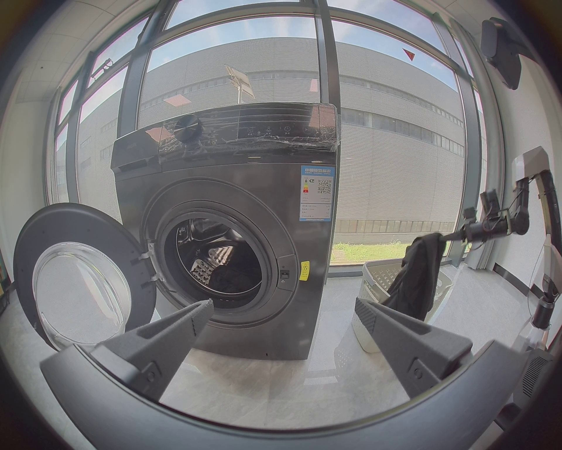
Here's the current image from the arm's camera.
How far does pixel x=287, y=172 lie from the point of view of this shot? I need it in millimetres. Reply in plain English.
As far as I can tell, pixel x=287, y=172 is 279 millimeters from the camera.
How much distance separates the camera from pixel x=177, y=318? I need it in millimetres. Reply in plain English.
Looking through the camera, pixel x=177, y=318 is about 64 millimeters away.
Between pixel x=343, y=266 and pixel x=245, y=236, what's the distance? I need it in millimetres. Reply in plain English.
A straight line from pixel x=343, y=266 to pixel x=245, y=236 would be 967 millimeters long.
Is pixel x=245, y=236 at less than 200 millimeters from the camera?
no
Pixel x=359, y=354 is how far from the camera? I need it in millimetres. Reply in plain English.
In camera coordinates, pixel x=359, y=354 has a depth of 488 millimeters.
